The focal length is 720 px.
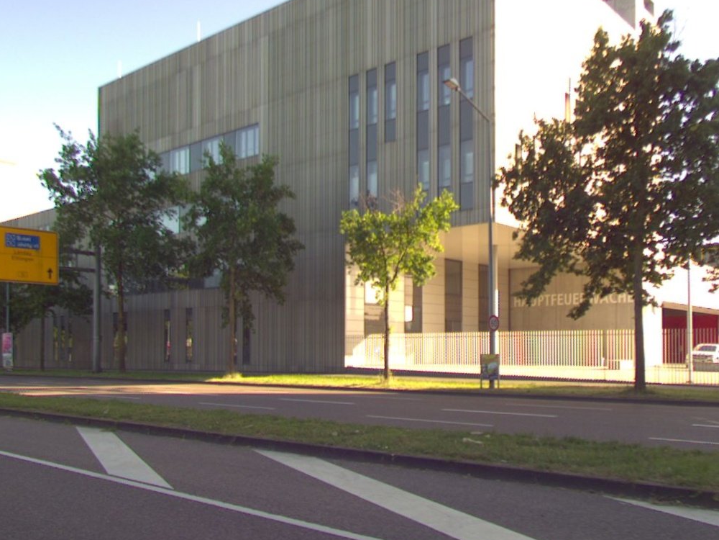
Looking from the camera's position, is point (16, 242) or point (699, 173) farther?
point (16, 242)

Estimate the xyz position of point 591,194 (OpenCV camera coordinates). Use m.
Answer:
(7.09, -2.20, 22.00)

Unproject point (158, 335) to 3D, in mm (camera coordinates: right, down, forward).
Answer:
(-14298, 4523, 51205)

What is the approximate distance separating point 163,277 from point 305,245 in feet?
29.3

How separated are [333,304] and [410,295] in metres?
5.92

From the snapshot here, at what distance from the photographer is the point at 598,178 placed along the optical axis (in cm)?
2353

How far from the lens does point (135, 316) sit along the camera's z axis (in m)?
53.4

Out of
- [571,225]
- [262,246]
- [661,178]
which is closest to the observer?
[571,225]

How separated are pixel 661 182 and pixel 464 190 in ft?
44.5

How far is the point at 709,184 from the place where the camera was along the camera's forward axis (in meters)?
19.7

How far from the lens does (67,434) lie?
11957 millimetres

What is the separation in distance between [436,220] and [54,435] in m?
19.2

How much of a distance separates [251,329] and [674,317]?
50146 mm

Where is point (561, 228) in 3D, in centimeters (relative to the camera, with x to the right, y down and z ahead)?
(655, -128, 2332)

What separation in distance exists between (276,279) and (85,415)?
24.3 meters

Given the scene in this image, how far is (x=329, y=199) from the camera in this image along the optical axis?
4075cm

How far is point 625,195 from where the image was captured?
24029mm

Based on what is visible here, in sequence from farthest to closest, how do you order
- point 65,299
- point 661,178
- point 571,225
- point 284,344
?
point 65,299, point 284,344, point 661,178, point 571,225

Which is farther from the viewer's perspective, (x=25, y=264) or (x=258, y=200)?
(x=25, y=264)

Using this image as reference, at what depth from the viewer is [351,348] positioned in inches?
1552

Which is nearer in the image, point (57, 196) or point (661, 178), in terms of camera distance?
point (661, 178)

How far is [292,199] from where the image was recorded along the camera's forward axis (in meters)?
37.1

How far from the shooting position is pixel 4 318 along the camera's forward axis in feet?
182
